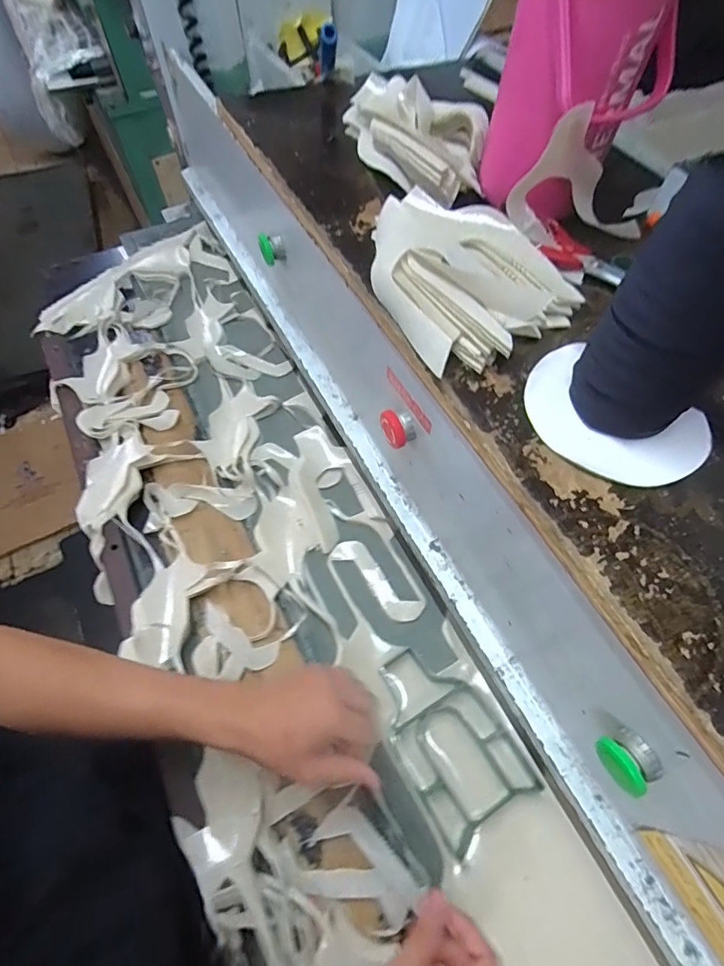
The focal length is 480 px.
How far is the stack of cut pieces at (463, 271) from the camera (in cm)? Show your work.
Endpoints: (392, 196), (509, 357)
Actual size ≈ 17.2 cm
Apparent size = √((509 − 392)² + (357 − 196)²) = 199 px
Depth = focal length × actual size / apparent size = 480 × 17.2 / 199 = 41.5 cm
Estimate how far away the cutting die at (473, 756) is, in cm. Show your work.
Endpoints: (393, 659), (494, 814)
Actual size ≈ 19.3 cm
Apparent size = √((494 − 393)² + (814 − 659)²) = 185 px
Depth = focal length × actual size / apparent size = 480 × 19.3 / 185 = 50.1 cm
